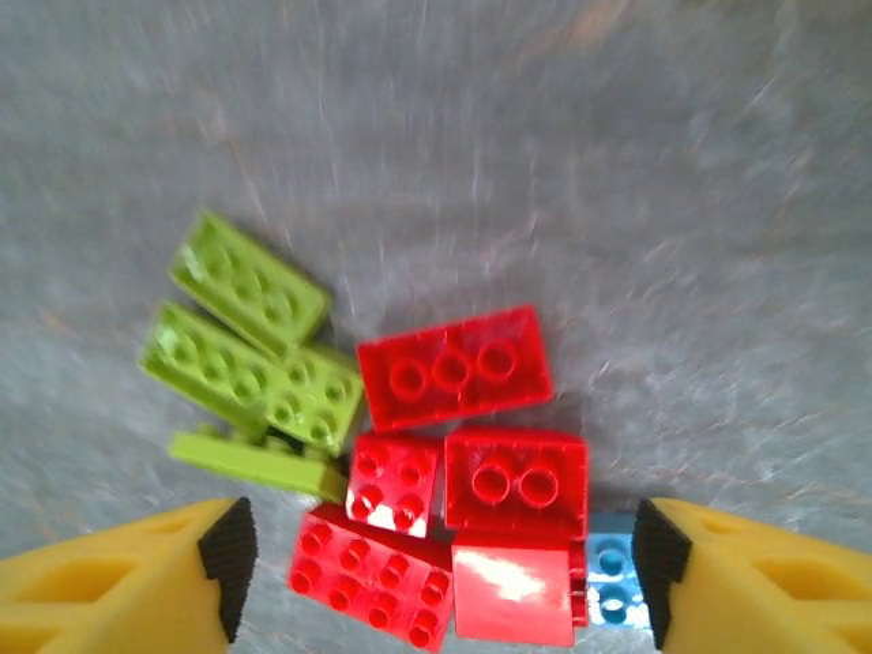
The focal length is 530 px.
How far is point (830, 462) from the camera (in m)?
0.17
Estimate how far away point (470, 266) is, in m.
0.20
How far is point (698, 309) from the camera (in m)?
0.18
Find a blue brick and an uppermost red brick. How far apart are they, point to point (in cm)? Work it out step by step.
Blue brick: pixel (611, 579), depth ≈ 17.1 cm
Uppermost red brick: pixel (454, 367), depth ≈ 18.6 cm
Offset in the image plane ≈ 8.4 cm
Depth offset = 18.6 − 17.1 = 1.5 cm
Straight-line distance = √(offset in the image plane² + depth offset²) = √(8.4² + 1.5²) = 8.5 cm
